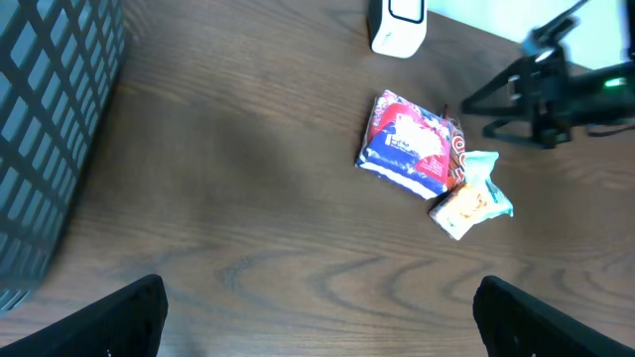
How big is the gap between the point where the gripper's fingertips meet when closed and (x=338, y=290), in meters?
0.336

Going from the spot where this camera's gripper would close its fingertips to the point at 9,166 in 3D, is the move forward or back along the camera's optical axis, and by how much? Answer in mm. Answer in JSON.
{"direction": "forward", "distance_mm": 96}

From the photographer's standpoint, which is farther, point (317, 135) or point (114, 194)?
point (317, 135)

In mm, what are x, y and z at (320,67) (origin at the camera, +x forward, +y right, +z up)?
(524, 3, 181)

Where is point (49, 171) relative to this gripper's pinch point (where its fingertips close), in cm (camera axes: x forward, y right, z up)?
(15.3, -20.9, 4.0)

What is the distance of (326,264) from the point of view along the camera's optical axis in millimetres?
417

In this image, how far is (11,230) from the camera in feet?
0.698

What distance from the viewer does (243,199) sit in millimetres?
409

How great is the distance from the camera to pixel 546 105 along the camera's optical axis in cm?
34.1

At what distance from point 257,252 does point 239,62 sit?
27.8 cm

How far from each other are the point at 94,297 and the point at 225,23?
407mm

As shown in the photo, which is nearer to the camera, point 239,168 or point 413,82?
point 239,168

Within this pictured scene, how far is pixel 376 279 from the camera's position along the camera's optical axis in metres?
0.433

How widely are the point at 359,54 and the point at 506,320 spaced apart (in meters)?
0.548

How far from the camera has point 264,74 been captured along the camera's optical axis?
0.484 meters

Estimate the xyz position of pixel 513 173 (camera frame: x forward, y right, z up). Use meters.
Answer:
(0.594, 0.360, 0.011)

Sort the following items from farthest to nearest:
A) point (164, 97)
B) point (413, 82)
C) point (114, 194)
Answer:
point (413, 82) → point (164, 97) → point (114, 194)

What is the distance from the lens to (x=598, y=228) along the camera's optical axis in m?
0.623

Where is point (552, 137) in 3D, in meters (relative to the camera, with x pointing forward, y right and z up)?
(0.379, 0.277, 0.050)

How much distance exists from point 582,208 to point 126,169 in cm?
78.9

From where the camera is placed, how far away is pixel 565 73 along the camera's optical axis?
344 millimetres

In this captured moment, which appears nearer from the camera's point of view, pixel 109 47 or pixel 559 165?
pixel 109 47

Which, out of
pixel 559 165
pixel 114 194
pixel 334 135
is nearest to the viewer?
pixel 114 194

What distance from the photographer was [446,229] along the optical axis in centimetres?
47.9

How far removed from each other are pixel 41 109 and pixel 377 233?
38.3 centimetres

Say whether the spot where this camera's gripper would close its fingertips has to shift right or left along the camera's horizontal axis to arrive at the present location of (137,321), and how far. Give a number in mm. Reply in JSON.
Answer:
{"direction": "left", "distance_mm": 46}

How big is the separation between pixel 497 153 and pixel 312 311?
0.449m
